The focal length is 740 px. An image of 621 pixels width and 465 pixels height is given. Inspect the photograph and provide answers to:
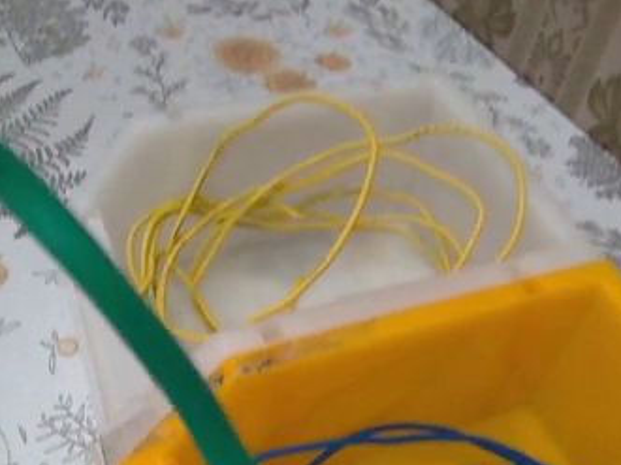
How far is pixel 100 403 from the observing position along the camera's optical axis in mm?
253

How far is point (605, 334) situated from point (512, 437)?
0.211 ft

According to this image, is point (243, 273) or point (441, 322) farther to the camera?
point (243, 273)

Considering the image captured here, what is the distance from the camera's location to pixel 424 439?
281 mm

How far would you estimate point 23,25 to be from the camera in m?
0.476

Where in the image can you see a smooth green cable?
[76, 264]

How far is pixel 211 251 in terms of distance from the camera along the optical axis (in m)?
0.312

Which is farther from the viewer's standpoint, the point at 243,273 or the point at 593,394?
the point at 243,273

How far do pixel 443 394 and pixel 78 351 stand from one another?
15.2 centimetres

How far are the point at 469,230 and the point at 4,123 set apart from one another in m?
0.259

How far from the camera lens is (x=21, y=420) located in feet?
0.917

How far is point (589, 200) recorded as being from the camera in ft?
1.325

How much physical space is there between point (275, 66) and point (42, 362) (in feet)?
0.807

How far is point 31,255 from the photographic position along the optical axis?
340mm

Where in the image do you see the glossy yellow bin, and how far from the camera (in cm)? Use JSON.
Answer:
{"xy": [582, 415], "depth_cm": 26.7}

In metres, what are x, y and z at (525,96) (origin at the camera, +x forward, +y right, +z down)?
(0.470, 0.135, -0.084)

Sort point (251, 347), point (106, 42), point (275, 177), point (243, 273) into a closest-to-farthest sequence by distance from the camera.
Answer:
1. point (251, 347)
2. point (275, 177)
3. point (243, 273)
4. point (106, 42)

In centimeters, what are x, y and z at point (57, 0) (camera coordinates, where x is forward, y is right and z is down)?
(50.0, -16.8, -15.3)

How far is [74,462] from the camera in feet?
0.882
